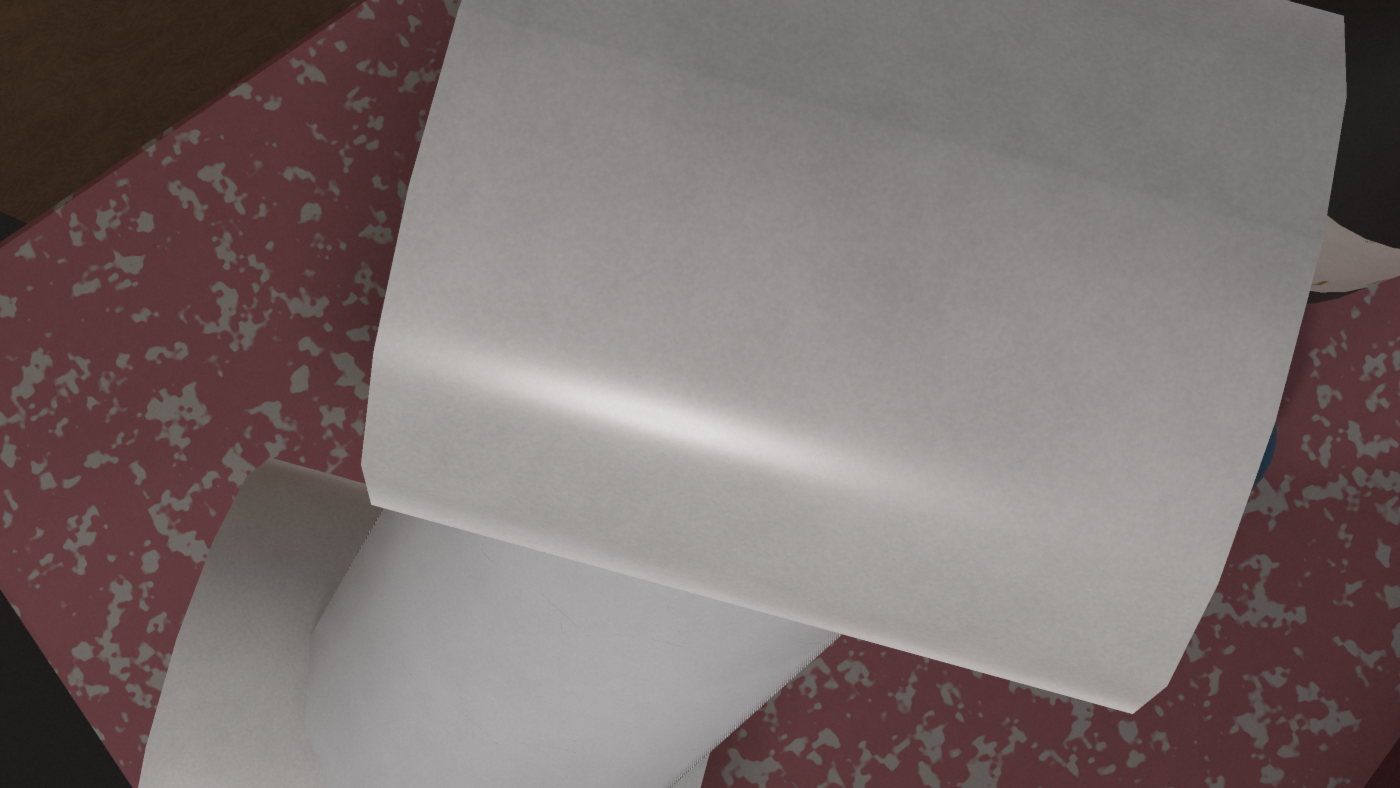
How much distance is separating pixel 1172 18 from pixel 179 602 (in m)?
0.485

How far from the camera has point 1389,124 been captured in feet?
1.946

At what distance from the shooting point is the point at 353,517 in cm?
61.4

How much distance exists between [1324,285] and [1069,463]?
402 millimetres

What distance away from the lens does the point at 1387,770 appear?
782mm

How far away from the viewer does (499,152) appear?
358 mm

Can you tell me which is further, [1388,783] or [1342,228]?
[1388,783]

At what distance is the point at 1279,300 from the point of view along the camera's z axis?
0.356 m

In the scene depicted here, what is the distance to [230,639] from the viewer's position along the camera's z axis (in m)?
0.589

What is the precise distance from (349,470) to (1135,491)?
466mm

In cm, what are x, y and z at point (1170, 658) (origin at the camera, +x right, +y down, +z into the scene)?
(6.3, 3.5, 37.7)

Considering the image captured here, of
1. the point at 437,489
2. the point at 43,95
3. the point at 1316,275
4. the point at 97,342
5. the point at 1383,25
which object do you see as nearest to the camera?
the point at 437,489

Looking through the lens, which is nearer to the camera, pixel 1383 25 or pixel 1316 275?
pixel 1383 25

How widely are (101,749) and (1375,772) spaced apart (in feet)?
2.751

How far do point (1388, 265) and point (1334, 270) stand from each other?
27 millimetres

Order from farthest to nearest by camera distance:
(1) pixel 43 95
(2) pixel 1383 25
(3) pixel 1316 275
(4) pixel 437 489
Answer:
(1) pixel 43 95
(3) pixel 1316 275
(2) pixel 1383 25
(4) pixel 437 489

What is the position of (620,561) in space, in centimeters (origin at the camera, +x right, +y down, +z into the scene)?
(-1.1, 2.4, 39.8)

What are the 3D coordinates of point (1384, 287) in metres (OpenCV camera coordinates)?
(0.194, -0.030, 0.800)

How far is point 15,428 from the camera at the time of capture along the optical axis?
801 mm

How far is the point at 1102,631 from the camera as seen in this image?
1.234 ft

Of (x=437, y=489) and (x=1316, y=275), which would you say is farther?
(x=1316, y=275)

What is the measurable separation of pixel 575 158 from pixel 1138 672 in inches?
4.07

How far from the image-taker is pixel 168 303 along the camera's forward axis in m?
0.803
